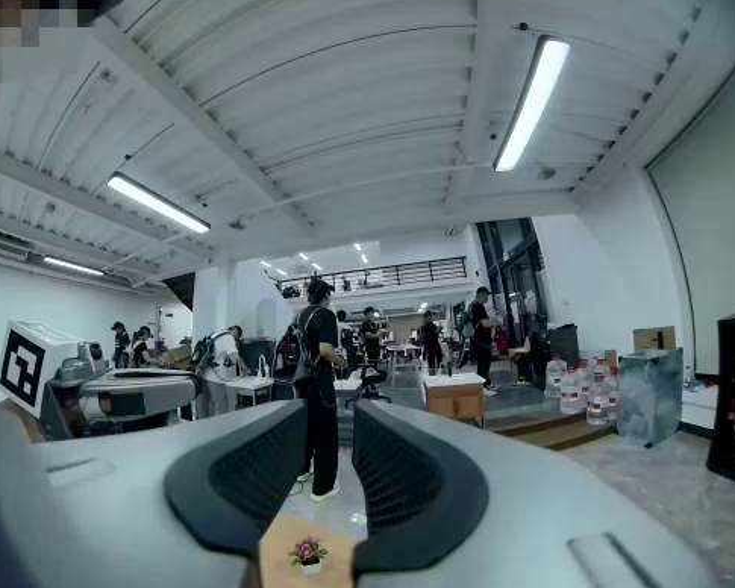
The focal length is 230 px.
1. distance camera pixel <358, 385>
About 8.3 feet.
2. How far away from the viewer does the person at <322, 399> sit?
About 4.9 feet.
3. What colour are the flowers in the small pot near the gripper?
The flowers are pink.
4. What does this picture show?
A wide-angle view past a gripper shows a large white room where several people, many wearing dark clothes and caps, stand around tables, with large water bottles on the right.
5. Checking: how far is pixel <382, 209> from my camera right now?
About 9.8 feet.
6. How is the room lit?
By bright white ceiling lights
